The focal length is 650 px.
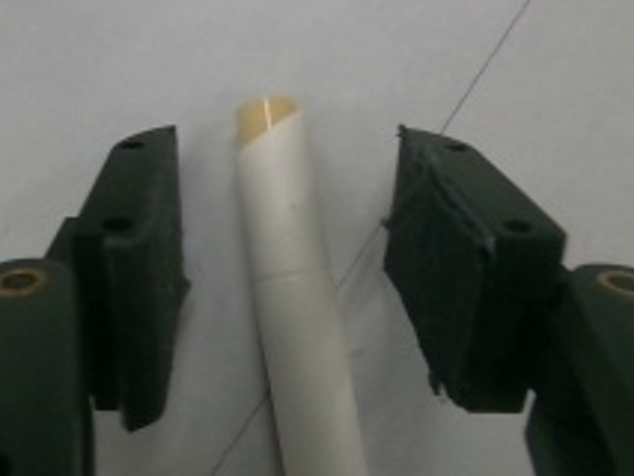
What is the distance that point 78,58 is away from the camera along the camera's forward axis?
0.105 meters

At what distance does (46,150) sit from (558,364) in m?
0.082

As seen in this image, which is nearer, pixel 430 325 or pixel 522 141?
pixel 430 325

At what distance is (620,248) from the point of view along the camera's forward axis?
11.9 centimetres

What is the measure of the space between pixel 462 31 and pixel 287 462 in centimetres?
8.0

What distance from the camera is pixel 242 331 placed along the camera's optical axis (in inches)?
4.14

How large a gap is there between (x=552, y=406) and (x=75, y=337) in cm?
4.9

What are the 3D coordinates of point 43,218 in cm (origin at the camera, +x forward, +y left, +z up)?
(10.1, 4.5, 0.3)

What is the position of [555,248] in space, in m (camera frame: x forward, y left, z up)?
(0.070, -0.024, -0.001)

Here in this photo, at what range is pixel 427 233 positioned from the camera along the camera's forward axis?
85 mm

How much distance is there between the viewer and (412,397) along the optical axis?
0.109 metres

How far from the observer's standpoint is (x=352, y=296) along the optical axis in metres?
0.109

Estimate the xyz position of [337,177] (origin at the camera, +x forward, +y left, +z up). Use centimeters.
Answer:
(11.1, -0.3, 1.0)

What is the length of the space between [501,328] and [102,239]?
4.4 cm

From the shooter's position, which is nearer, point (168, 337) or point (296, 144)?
point (168, 337)

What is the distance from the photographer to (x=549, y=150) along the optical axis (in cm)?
11.9

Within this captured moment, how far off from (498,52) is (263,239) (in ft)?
0.181

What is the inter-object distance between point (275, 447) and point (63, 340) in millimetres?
55

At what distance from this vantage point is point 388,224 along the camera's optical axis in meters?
0.109

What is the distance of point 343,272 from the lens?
10.9cm

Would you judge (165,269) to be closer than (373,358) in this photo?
Yes
